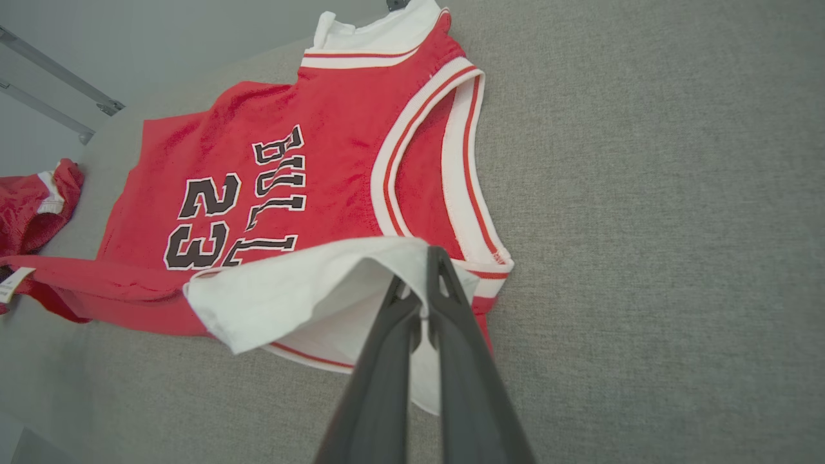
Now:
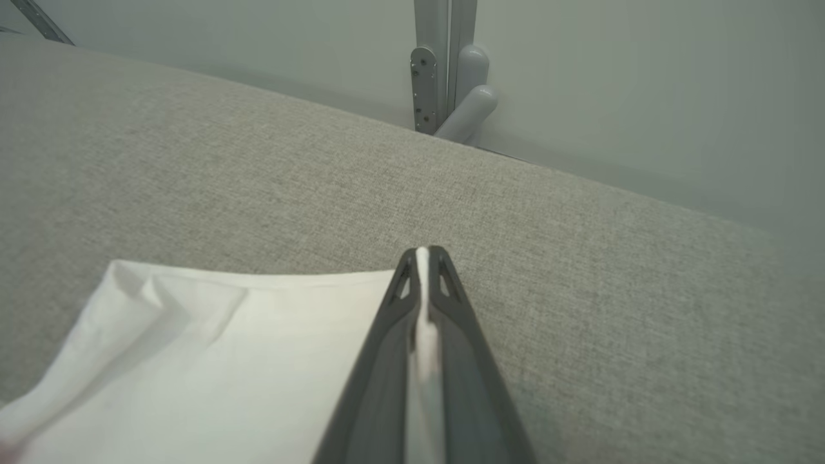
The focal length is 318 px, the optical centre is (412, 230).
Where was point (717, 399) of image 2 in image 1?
out of view
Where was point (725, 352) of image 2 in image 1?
out of view
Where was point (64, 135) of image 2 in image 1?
[263, 66]
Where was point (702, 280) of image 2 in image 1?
out of view
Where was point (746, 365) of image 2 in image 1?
out of view
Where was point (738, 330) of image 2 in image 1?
out of view
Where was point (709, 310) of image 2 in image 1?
out of view
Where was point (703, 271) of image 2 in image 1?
out of view
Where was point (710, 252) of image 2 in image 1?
out of view
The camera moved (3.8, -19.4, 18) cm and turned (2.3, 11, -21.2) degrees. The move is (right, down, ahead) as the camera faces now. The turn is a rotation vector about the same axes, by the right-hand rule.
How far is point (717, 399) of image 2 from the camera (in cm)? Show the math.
In image 1: out of view, so can't triangulate
Estimated depth ≈ 10.6 cm
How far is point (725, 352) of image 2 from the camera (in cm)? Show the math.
In image 1: out of view, so can't triangulate
Estimated depth ≈ 11.5 cm
